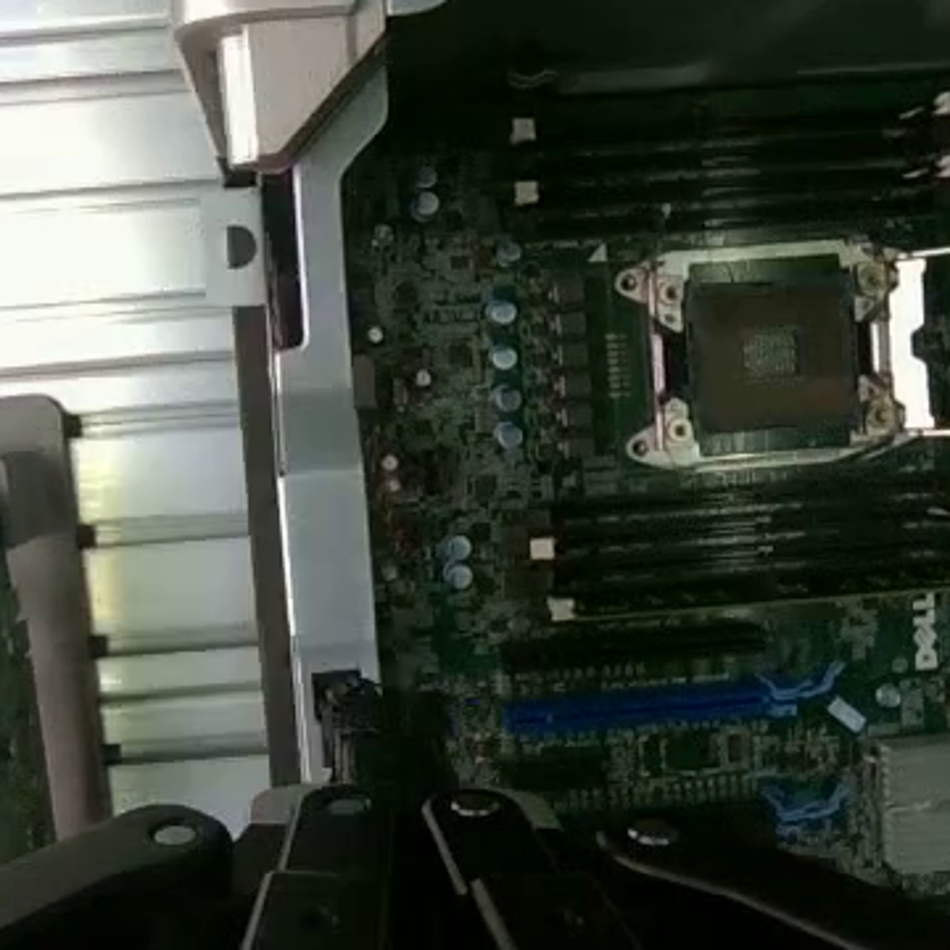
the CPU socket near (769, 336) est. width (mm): 82
